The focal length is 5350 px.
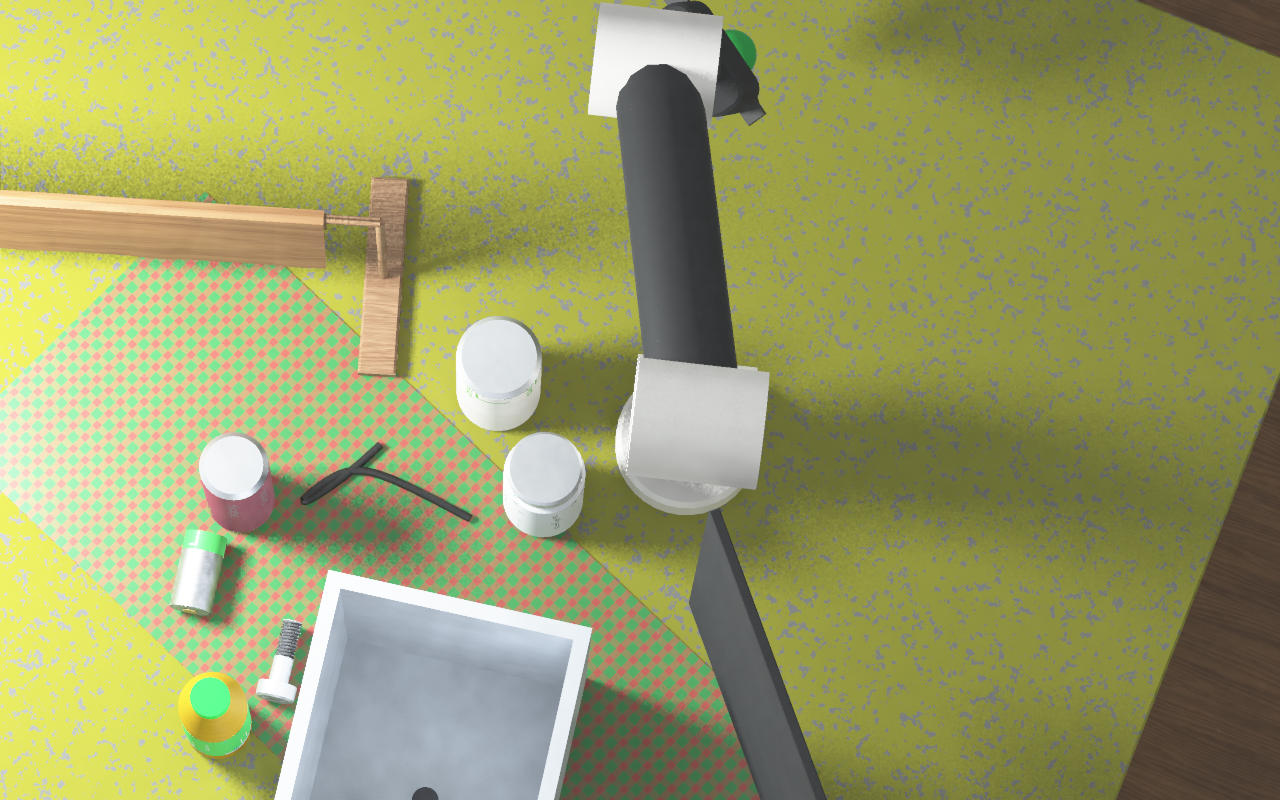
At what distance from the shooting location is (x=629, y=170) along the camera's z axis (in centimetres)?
390.6

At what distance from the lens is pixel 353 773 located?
4.151 meters

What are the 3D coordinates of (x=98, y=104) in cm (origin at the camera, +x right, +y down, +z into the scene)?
(-43.1, -23.5, 426.6)

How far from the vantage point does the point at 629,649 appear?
4.181 m

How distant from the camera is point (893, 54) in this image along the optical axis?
4295 mm

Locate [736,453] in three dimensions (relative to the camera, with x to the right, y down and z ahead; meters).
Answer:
(0.067, 0.037, 3.739)

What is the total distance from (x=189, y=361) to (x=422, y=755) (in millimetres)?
364

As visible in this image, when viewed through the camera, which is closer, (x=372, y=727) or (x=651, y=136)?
(x=651, y=136)

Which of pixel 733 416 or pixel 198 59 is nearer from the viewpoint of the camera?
pixel 733 416

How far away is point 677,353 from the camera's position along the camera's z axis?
3.778 metres

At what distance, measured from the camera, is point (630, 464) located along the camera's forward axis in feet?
12.308

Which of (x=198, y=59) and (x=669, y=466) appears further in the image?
(x=198, y=59)

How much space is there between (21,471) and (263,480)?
0.779 ft

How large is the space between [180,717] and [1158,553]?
781 millimetres

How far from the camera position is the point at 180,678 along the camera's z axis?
13.672ft

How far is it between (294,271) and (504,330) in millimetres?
220

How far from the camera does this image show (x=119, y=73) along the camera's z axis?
14.017ft
